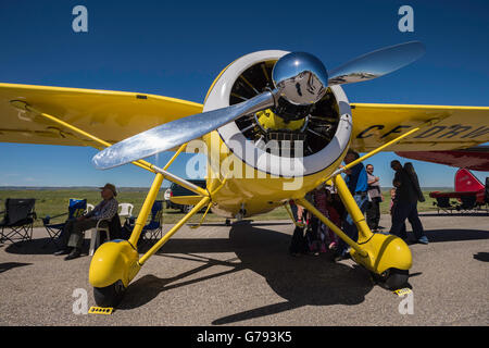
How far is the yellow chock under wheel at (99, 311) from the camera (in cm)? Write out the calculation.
Edge pixels: (88, 309), (113, 311)
Real size ≈ 24.9 cm
Apparent size = √((113 − 88)² + (311 − 309)²) = 25 px
Focal length ≈ 240 px
Depth = focal length × real size ÷ apparent size = 240 × 24.9 ÷ 25 = 239.0 cm
